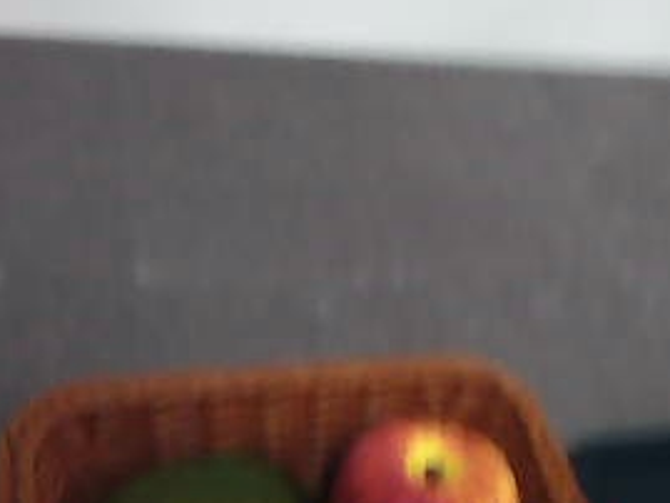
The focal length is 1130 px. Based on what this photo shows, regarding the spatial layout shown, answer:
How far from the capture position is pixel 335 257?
0.59m

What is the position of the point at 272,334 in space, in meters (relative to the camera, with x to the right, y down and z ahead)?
(-0.029, 0.040, 0.547)

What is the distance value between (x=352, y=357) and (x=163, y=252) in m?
0.11

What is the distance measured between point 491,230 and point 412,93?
0.13 meters

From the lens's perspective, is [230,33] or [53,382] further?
[230,33]

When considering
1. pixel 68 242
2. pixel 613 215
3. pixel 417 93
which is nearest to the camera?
pixel 68 242

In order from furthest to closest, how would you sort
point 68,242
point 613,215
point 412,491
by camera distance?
point 613,215
point 68,242
point 412,491

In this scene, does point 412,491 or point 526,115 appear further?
point 526,115

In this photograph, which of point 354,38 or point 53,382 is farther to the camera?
point 354,38

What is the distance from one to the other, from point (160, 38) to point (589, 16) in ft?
0.91

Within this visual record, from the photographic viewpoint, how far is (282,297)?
0.57 meters

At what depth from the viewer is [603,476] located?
50.0cm

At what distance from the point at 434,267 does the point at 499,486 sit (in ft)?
0.72

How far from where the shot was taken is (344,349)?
21.48 inches

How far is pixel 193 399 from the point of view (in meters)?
0.43

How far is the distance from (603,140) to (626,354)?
0.645 feet

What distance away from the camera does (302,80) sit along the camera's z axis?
0.72 m

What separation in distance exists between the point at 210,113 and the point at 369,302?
0.553ft

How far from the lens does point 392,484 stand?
38.8 centimetres

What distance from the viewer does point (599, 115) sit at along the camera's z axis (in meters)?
0.74

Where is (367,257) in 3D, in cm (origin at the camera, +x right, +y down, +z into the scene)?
(1.7, 0.3, 59.9)

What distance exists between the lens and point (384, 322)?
564 millimetres

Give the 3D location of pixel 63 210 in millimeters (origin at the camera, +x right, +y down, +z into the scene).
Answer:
(-131, -19, 595)
